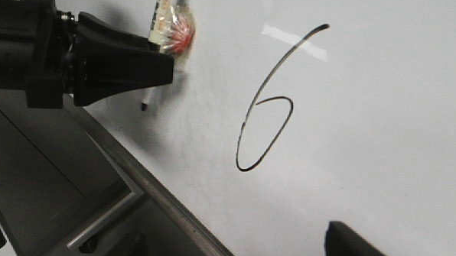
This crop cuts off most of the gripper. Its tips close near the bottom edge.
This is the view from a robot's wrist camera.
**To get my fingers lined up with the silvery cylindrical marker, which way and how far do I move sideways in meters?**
left by 0.055

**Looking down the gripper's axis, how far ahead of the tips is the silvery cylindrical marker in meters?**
0.215

